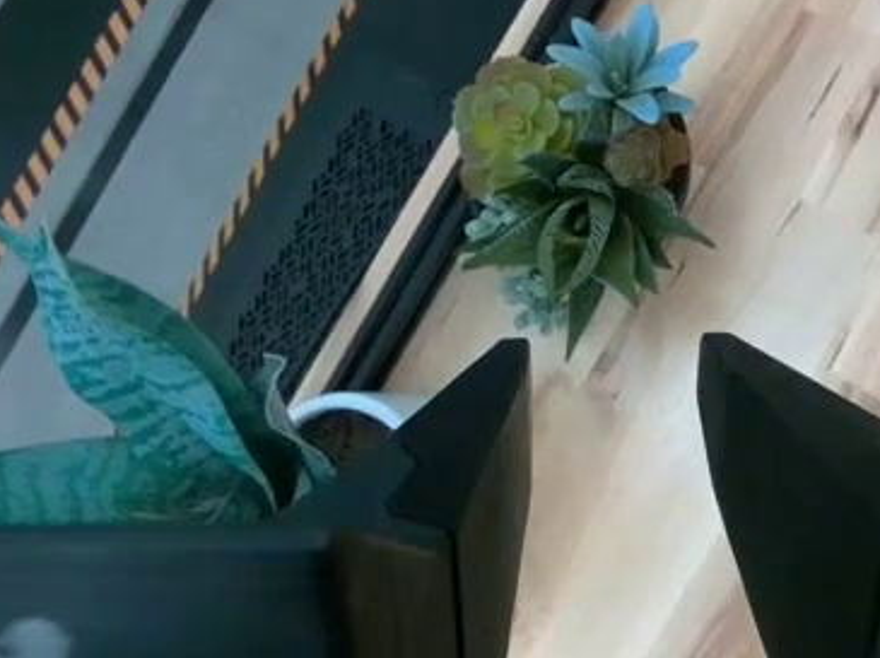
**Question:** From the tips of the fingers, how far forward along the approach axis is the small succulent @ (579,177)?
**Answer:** 18.3 centimetres.

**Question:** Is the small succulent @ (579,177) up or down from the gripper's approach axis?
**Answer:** Down.

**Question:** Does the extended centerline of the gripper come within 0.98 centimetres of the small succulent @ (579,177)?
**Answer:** No.

